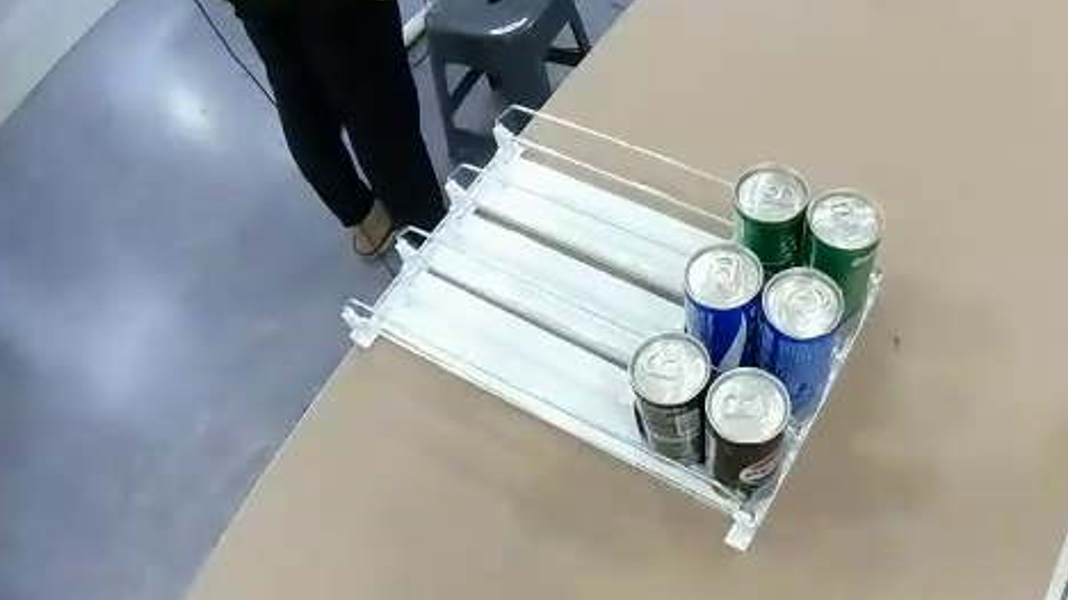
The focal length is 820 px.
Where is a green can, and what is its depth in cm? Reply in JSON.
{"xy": [772, 195], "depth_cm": 54.9}
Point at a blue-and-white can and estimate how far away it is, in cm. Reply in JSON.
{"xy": [722, 274], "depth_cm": 52.2}
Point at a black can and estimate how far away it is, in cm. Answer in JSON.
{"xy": [747, 409], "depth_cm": 49.7}
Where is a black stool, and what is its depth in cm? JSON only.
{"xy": [498, 21], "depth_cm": 156.2}
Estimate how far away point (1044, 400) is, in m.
0.618
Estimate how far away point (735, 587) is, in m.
0.571
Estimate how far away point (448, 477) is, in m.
0.623
